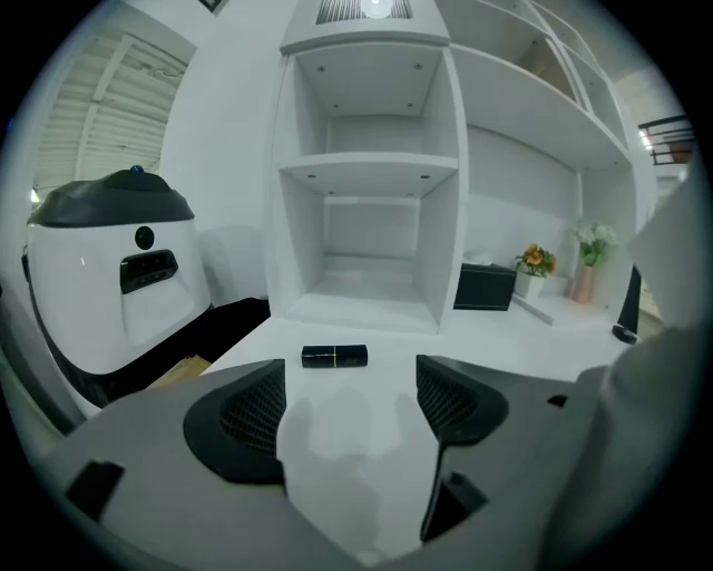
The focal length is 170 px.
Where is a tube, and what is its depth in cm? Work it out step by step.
Location: (335, 356)
Opposite edges: (301, 357), (367, 356)
Apparent size = √((367 - 301)² + (357 - 356)²) = 66 px
Actual size ≈ 7.1 cm
Depth = focal length × actual size / apparent size = 170 × 7.1 / 66 = 18.3 cm
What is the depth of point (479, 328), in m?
0.25
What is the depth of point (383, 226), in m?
0.44
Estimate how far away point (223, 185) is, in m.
0.47
